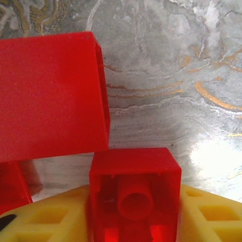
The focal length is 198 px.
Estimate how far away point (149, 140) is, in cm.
9.0
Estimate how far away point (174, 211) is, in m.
0.075
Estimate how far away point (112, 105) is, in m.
0.084
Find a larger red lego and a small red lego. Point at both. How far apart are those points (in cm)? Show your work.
Larger red lego: pixel (35, 96), depth ≈ 5.1 cm
Small red lego: pixel (135, 169), depth ≈ 7.2 cm
Offset across the image ≈ 3.6 cm
Depth offset = 7.2 − 5.1 = 2.1 cm
Distance = √(offset across the image² + depth offset²) = √(3.6² + 2.1²) = 4.2 cm
